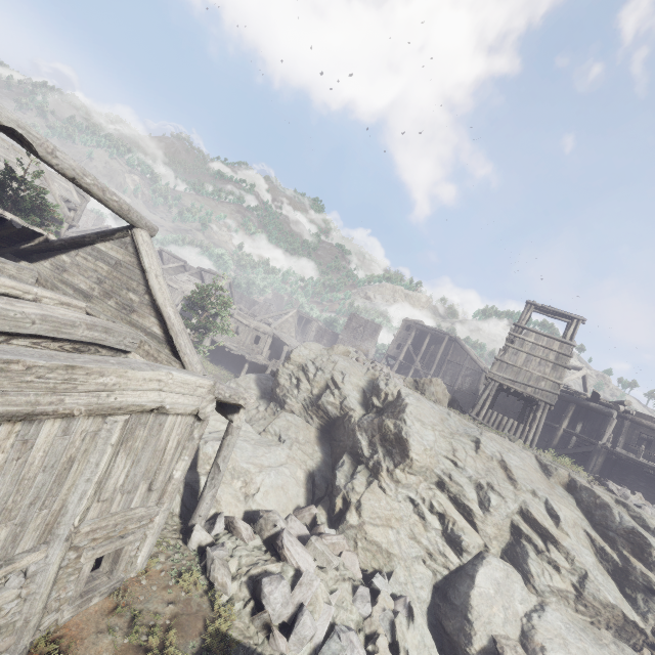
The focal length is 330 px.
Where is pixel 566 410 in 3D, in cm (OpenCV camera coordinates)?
(1682, 587, 2305)

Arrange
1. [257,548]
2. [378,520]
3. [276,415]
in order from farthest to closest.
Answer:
[276,415] > [378,520] > [257,548]

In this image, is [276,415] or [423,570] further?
[276,415]

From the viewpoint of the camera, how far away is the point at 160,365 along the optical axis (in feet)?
20.7

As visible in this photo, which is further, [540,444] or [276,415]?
[540,444]

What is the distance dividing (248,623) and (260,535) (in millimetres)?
2459

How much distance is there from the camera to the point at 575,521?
1188 cm

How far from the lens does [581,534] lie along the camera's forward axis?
11.8 m

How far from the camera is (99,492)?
19.0ft

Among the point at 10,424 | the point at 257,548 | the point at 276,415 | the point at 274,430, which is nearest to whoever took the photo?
the point at 10,424

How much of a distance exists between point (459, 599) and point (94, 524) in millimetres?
10068

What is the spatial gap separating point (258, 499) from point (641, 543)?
13.1 meters

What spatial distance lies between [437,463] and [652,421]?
19.2 meters

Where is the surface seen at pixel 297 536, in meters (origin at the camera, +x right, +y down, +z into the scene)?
(-0.93, 6.44, 10.08)

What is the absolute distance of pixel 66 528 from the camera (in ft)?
17.4

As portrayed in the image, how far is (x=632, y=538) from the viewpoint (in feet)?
37.0

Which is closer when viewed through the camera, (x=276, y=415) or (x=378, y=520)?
(x=378, y=520)

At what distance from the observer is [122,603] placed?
6.90 m

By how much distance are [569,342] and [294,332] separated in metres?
27.9

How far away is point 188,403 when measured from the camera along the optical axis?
22.7 feet

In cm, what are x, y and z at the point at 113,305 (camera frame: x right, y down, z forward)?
(-572, -59, 874)

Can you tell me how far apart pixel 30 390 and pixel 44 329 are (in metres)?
2.59

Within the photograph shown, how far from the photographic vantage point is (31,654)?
18.3 feet
